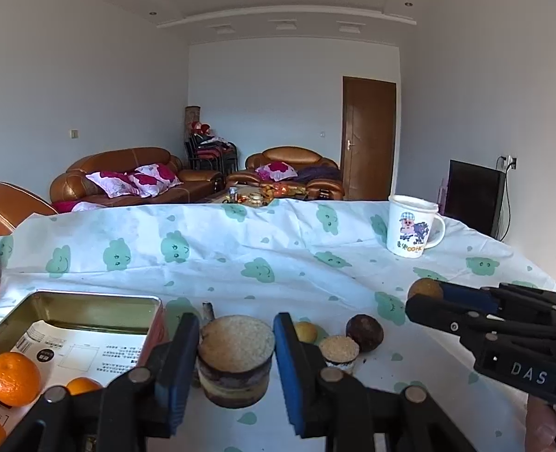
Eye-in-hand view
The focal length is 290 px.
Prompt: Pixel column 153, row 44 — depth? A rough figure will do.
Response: 325 cm.

